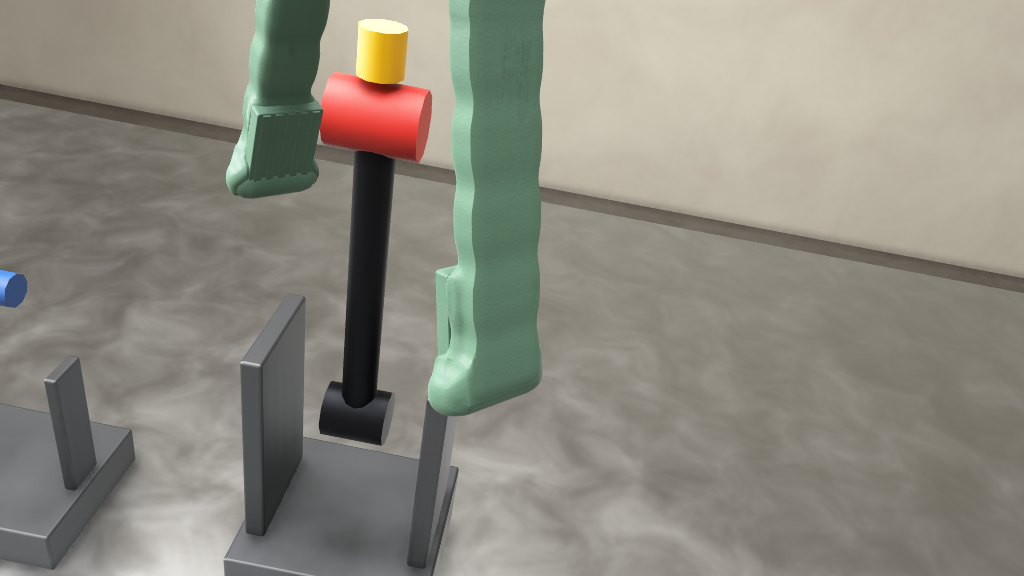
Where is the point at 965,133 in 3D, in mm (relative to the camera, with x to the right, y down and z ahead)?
(1594, -543, 2855)

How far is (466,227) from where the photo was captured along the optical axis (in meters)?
0.200

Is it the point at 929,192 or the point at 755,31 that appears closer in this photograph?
the point at 755,31

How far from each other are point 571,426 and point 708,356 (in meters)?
0.194

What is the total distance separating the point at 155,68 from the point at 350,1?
831 millimetres

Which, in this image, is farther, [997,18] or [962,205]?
[962,205]

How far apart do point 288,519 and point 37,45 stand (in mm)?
3263

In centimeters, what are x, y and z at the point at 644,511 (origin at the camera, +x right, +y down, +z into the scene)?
(10.1, 17.0, 61.7)

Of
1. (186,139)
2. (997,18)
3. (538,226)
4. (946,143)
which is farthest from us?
(946,143)

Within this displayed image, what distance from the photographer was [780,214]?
3.092m

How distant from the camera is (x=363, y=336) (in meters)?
0.430

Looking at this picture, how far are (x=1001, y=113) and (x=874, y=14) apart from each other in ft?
1.928

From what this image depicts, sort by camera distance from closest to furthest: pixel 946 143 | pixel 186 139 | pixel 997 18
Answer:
1. pixel 186 139
2. pixel 997 18
3. pixel 946 143

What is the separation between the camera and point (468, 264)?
20.4cm

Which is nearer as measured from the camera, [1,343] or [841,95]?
[1,343]

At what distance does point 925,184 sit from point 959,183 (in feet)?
0.381

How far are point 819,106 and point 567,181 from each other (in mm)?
938

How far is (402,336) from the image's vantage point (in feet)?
2.484

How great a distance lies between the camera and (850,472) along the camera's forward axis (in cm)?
69.0

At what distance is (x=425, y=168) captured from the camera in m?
3.133

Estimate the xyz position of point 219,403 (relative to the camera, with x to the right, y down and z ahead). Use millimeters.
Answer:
(-232, 92, 646)

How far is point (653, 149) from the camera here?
3.019m

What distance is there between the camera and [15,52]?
3117mm
